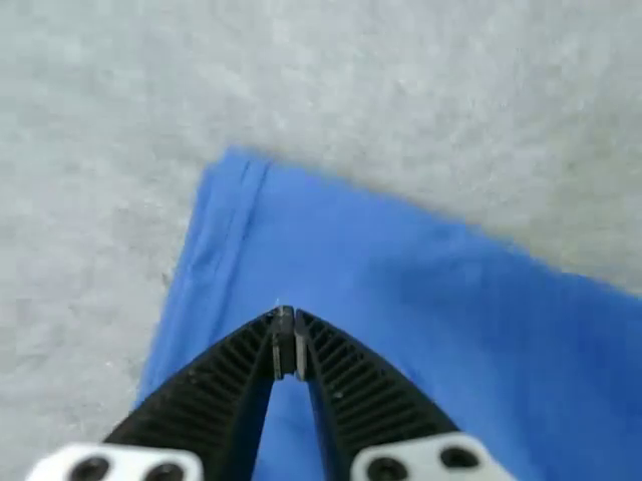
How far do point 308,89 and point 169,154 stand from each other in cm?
6.3

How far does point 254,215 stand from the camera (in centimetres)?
18.7

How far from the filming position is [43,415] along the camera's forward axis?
0.621ft

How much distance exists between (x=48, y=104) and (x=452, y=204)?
17.1 cm

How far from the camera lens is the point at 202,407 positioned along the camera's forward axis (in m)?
0.09

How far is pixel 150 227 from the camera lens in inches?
7.39

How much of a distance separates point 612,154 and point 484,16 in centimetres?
7.7

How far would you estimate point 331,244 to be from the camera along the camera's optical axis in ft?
0.61

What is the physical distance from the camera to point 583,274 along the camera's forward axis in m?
0.19

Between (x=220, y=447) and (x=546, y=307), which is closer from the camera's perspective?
(x=220, y=447)

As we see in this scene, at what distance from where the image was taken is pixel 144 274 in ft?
0.62

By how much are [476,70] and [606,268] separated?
0.314 ft

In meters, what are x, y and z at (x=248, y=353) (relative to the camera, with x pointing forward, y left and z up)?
(0.108, 0.015, -0.028)

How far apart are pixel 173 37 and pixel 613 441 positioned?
230 millimetres

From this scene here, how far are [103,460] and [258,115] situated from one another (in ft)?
0.47

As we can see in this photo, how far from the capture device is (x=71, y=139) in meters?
0.19

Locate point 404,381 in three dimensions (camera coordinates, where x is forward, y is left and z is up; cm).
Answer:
(9.6, -2.0, -3.0)

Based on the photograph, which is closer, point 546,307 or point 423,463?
point 423,463

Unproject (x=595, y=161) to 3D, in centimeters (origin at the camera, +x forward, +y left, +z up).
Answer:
(18.5, -11.5, 3.0)

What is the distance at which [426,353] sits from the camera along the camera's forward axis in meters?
0.17
